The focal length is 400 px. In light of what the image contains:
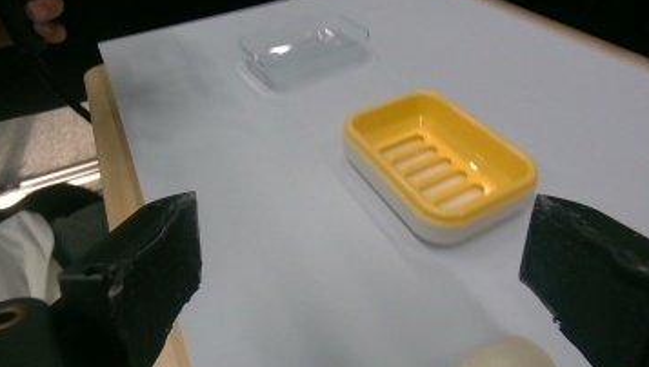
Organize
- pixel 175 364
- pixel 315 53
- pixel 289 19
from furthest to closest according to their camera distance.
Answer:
pixel 289 19, pixel 315 53, pixel 175 364

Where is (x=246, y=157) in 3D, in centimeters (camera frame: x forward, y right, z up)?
(34.1, -6.7, 2.3)

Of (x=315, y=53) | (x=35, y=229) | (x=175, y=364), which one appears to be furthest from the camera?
(x=315, y=53)

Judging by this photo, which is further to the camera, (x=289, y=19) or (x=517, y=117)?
(x=289, y=19)

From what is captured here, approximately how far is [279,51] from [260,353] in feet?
1.198

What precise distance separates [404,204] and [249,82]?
0.822ft

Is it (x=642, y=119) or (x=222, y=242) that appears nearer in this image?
(x=222, y=242)

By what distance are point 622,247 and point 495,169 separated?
237 millimetres

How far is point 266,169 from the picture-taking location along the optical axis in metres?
0.329

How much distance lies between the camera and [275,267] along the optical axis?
0.258 metres

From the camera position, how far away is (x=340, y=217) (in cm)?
28.8

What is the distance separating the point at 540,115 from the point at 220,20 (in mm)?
430

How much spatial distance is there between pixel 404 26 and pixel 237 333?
0.447 metres

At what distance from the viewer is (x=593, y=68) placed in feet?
1.409

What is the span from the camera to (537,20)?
520 mm

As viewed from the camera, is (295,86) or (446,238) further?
(295,86)

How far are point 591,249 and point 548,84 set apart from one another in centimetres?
40.0

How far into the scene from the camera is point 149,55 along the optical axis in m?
0.492

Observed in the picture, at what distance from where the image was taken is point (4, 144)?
4.044ft

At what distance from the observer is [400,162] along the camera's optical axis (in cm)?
31.5

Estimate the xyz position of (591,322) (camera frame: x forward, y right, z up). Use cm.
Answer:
(7.2, 4.9, -2.6)

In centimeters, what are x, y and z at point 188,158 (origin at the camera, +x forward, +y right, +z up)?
(34.3, -11.8, 2.1)

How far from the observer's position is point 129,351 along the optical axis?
57 millimetres
